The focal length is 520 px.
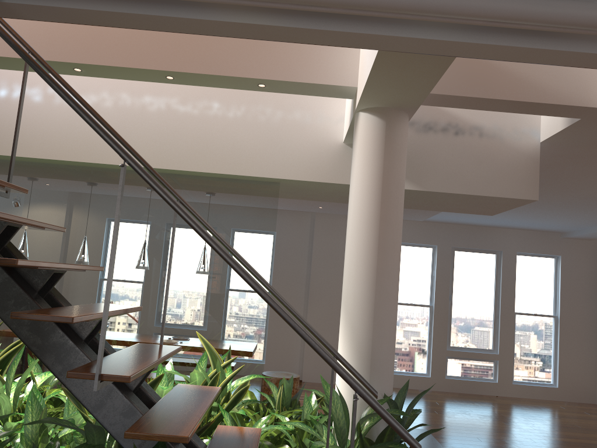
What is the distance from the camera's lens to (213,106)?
3.85m

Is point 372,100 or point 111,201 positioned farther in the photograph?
point 111,201

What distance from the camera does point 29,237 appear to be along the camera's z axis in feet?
12.7

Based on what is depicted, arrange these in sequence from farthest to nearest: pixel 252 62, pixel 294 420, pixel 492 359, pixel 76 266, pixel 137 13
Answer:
pixel 492 359 > pixel 252 62 > pixel 294 420 > pixel 76 266 > pixel 137 13

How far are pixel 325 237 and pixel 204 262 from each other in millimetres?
4670

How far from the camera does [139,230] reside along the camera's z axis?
3.88 m

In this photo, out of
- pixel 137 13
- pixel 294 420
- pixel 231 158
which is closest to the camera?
pixel 137 13

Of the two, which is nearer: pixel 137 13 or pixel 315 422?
pixel 137 13

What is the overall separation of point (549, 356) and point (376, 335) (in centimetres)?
684

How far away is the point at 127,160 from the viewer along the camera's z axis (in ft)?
5.45

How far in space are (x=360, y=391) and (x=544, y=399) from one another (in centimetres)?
801

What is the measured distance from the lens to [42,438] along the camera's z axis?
234 cm

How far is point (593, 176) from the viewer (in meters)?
4.73

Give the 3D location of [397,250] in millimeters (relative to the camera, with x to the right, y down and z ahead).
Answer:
(575, 153, 2988)

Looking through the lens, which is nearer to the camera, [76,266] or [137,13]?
[137,13]

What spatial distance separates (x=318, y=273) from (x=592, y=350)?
15.2 ft

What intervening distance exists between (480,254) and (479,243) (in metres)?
0.20

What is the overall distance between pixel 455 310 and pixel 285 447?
6.19 m

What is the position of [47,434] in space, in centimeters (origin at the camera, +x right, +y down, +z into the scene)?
(-113, 95, 233)

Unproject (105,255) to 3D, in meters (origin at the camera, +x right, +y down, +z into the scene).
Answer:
(-1.44, 0.23, 3.86)

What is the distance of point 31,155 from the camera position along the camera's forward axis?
3784 millimetres

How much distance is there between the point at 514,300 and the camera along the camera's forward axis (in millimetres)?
8456

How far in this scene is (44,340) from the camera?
6.09ft
